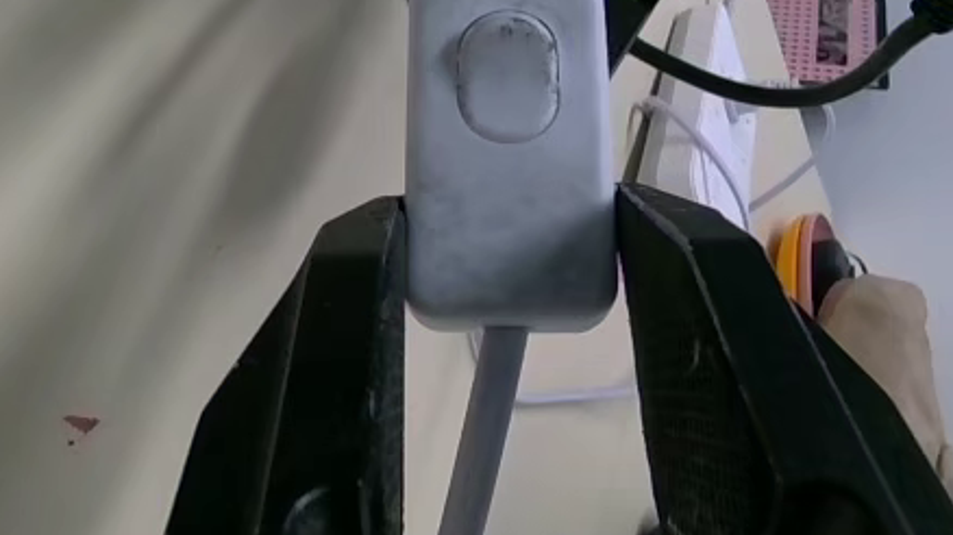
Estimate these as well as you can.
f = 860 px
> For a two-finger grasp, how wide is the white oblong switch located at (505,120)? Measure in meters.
About 0.011 m.
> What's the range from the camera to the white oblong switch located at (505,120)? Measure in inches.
The white oblong switch located at (505,120) sits about 3.8 in away.
